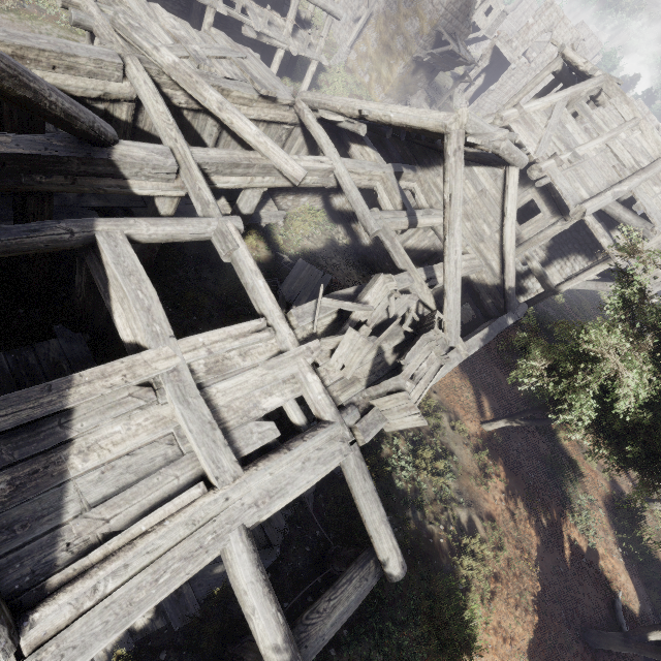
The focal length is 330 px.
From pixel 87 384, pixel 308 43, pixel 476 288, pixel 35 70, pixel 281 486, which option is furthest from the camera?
pixel 308 43

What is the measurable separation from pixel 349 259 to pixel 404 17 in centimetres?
2220

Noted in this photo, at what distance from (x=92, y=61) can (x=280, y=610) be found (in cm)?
1012

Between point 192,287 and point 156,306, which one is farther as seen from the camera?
point 192,287

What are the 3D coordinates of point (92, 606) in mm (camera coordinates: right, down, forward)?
(-2487, 2887, 3453)

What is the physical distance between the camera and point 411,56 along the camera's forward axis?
25266mm

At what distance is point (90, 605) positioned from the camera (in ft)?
11.2

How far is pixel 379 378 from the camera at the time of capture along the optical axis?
23.1 feet

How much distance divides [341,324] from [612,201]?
1442cm

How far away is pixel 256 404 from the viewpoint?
5414 millimetres

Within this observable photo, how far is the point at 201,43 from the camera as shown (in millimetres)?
8711

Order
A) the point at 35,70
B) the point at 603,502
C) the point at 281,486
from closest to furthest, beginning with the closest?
the point at 281,486 → the point at 35,70 → the point at 603,502

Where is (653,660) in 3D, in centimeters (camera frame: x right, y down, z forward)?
(941, 963, 964)

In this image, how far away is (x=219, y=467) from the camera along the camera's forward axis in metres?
4.58

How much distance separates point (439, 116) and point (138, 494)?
359 inches

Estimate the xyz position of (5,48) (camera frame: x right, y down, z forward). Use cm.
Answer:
(-561, -487, 570)

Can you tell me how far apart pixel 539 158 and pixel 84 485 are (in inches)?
643

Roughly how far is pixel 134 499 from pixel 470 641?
7.55 meters

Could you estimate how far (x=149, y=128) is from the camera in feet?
27.8

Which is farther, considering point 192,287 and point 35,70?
point 192,287

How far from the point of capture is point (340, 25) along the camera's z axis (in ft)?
94.8

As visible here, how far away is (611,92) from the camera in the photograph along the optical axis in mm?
14516

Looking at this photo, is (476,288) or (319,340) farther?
(476,288)
